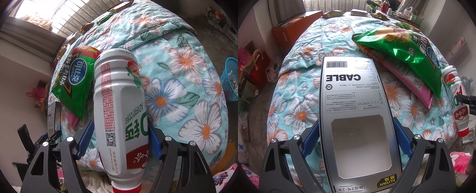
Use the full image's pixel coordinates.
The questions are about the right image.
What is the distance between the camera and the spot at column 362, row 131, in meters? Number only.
0.086
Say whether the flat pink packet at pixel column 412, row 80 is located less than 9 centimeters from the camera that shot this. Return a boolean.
False
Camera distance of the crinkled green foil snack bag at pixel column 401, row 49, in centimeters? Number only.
14.3
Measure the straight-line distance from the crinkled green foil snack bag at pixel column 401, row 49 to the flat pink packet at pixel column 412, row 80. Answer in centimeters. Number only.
6.3
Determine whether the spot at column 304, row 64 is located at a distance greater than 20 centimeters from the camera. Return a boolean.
False
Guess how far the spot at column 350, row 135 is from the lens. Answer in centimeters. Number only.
8.2
